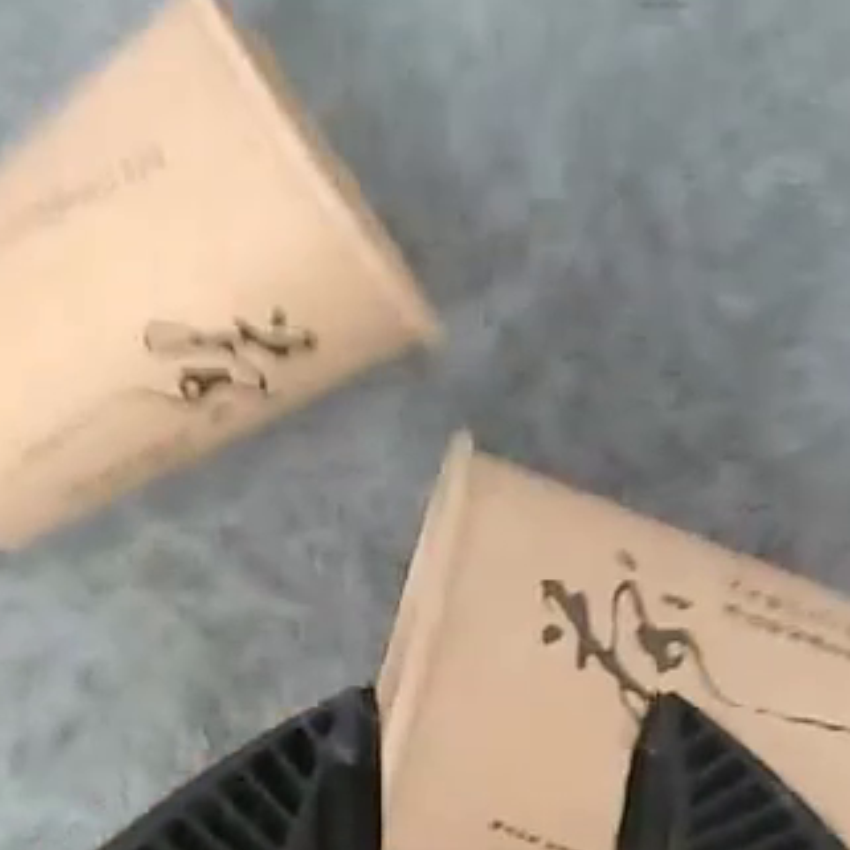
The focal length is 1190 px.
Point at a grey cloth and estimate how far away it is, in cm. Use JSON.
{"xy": [843, 234], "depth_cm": 23.9}
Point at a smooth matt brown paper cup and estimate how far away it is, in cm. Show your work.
Location: (170, 266)
Opposite edges: (3, 156), (204, 451)
Span in the image = sqrt((204 - 3)^2 + (451 - 156)^2) = 357 px
Actual span ≈ 5.6 cm
Depth = focal length * actual span / span in the image = 1190 * 5.6 / 357 = 18.7 cm
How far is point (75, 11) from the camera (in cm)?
25.3
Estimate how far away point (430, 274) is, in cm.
24.2
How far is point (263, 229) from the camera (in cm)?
17.8
